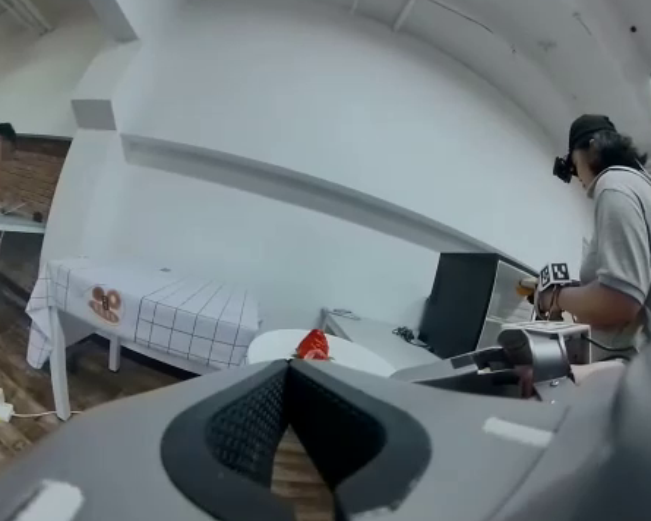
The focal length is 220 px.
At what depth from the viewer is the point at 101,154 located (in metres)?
0.827

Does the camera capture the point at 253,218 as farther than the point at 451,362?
Yes

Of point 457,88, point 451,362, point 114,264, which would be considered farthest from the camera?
point 457,88

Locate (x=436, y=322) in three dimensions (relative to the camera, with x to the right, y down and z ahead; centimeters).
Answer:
(53.9, 29.8, 101.3)

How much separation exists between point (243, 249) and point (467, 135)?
6.174 ft

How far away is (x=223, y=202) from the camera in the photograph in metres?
1.187

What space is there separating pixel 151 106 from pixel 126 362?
1.645 m

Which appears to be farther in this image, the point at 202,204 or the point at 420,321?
the point at 420,321

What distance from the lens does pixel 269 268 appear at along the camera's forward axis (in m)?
1.261

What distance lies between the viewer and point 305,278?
1314 millimetres

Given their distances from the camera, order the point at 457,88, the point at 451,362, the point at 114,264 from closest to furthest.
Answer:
the point at 451,362 → the point at 114,264 → the point at 457,88

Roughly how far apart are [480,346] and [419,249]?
83.5cm

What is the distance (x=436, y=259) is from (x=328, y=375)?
5.496 ft

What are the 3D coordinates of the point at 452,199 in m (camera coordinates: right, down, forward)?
(0.886, -0.412, 1.424)

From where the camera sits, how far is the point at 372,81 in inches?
50.51

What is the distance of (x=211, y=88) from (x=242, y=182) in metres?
0.635

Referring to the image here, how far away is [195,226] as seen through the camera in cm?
114.7

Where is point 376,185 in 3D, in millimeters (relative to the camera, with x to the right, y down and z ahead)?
(309, -444, 1271)

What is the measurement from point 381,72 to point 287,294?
1.690 m

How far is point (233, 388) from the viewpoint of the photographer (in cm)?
7.5

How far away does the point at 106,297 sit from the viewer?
18.85 inches

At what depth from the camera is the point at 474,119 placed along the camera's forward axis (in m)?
1.535
